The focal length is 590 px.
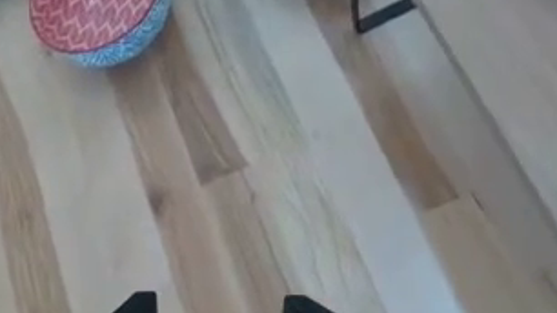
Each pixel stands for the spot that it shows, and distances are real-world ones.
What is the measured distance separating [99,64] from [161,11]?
6.7 cm

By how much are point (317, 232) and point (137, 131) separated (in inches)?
6.91

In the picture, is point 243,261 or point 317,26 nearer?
point 243,261

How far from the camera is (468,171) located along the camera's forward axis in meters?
0.440

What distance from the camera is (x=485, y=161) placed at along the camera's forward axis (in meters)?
0.441

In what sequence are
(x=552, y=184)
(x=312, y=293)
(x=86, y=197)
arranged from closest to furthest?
1. (x=552, y=184)
2. (x=312, y=293)
3. (x=86, y=197)

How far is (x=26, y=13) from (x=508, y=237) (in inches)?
18.44

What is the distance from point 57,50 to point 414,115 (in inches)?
11.15

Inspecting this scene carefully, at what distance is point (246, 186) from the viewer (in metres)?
0.462

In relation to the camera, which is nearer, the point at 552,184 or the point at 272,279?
the point at 552,184

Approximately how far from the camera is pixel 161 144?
0.488 metres

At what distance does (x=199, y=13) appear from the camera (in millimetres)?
530

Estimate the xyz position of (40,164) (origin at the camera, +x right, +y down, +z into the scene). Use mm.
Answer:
(-211, 6, 500)

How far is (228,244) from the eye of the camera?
0.446m

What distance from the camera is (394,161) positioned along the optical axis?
0.452m

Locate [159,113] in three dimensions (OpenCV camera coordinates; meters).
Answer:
(-0.102, -0.037, 0.499)

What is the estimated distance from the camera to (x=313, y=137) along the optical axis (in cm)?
46.9

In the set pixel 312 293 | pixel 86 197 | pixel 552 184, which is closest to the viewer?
pixel 552 184

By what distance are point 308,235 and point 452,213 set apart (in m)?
0.097

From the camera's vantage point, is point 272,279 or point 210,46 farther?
point 210,46

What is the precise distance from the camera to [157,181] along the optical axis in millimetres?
476

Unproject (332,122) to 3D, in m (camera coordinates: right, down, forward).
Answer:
(0.038, -0.025, 0.471)

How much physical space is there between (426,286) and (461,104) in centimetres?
13.6
